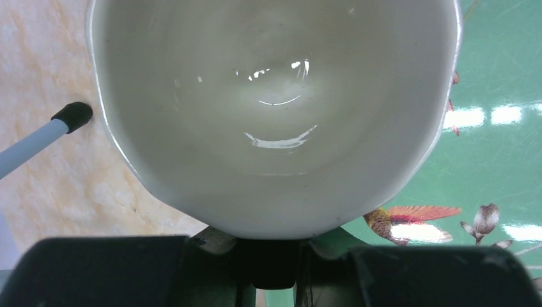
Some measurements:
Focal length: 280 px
> Camera distance of pixel (110, 203)? Use centimeters.
Around 26.2 cm.
> So how far is pixel (179, 188) from pixel (161, 138)? Use centimeters.
Around 1.8 cm.
> Is pixel (161, 138) nearer to the point the photo was taken from than pixel (87, 232)?
Yes.
> Find the distance between pixel (477, 88) and the camera. Use centimeters.
Around 14.4 cm.
> Let me know the depth of pixel (432, 50). Use centimeters.
Around 7.5 cm.
